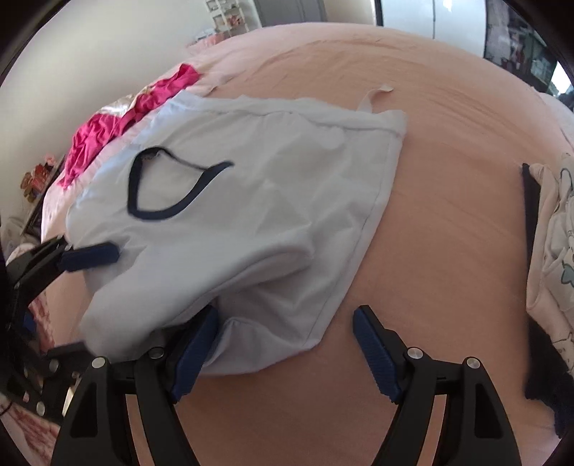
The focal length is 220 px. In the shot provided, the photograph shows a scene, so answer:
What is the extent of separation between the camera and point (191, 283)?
0.282ft

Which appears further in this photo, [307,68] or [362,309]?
[307,68]

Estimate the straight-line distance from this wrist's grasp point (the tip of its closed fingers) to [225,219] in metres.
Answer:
0.068

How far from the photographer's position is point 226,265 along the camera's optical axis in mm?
92

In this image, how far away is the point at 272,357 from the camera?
101 mm

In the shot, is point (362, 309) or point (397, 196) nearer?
point (362, 309)

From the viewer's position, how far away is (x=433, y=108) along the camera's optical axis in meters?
0.170

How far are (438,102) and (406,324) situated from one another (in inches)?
10.24

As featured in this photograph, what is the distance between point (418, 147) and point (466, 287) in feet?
0.386

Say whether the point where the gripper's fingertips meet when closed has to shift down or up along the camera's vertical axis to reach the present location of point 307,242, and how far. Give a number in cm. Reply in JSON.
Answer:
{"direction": "up", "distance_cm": 4.0}

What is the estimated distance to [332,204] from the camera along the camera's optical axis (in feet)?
0.425

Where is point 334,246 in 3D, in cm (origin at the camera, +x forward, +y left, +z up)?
(11.9, -2.6, 0.2)

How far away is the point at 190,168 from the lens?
0.607ft

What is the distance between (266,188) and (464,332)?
0.144 meters

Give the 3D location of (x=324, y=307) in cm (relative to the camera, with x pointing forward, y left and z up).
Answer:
(10.8, -1.8, -2.9)

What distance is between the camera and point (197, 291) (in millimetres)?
85

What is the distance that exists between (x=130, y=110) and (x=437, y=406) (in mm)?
625

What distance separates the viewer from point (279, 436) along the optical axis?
82 millimetres

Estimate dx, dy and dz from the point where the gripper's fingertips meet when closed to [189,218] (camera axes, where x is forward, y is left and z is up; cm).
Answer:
(1.2, 6.8, 5.8)

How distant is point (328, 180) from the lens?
0.462 ft

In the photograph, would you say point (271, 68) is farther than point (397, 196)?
Yes

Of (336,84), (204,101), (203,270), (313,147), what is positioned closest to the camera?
(203,270)

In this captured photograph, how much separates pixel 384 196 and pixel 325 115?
0.104m

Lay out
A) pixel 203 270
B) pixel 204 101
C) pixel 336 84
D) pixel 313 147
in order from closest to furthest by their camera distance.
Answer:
pixel 203 270 < pixel 313 147 < pixel 336 84 < pixel 204 101

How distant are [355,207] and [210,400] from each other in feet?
0.460

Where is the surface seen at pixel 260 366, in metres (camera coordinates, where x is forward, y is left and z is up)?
(0.101, 0.013, -0.059)

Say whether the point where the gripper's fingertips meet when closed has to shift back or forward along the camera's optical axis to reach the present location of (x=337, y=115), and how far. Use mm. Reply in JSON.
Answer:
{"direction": "forward", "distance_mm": 42}
